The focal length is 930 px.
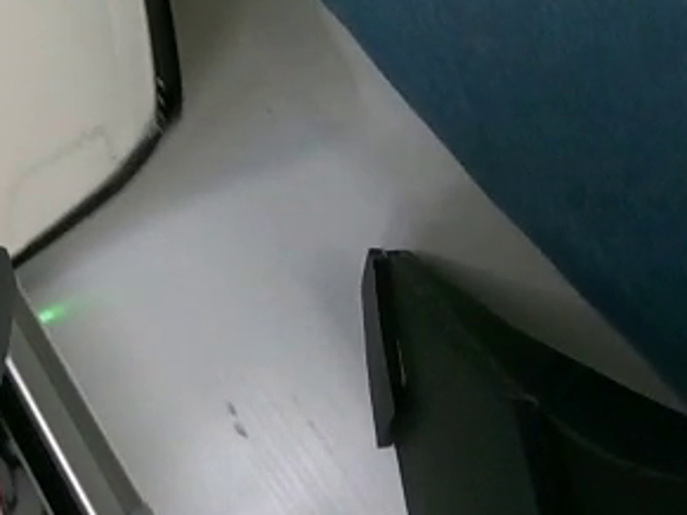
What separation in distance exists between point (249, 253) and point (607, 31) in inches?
3.87

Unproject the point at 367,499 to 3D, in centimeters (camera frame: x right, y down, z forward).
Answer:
(0.4, 4.4, 17.9)

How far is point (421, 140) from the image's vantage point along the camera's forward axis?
5.18 inches

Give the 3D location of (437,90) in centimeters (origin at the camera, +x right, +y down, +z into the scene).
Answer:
(1.2, -2.1, 11.6)

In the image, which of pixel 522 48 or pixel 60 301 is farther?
pixel 60 301

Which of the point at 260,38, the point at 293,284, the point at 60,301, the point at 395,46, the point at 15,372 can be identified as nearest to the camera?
the point at 395,46

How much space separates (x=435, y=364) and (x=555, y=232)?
0.02 m

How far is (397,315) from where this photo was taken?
0.14 meters

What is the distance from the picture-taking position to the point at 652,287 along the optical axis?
0.343 ft

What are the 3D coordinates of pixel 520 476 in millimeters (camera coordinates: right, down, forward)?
(15, 18, 83)

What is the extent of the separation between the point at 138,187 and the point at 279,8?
77 millimetres

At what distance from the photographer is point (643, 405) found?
0.09m

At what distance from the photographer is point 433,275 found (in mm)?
135

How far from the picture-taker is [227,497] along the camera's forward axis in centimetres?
22.9

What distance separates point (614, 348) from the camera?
120 mm

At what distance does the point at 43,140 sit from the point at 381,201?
132 mm

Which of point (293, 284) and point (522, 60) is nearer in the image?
point (522, 60)

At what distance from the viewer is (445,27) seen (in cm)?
11.2

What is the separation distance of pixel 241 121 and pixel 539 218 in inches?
2.74

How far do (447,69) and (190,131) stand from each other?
3.14 inches

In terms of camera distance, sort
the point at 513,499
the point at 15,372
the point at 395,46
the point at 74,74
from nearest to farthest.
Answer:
1. the point at 513,499
2. the point at 395,46
3. the point at 74,74
4. the point at 15,372

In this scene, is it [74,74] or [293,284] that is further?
[74,74]

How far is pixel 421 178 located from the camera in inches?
5.29
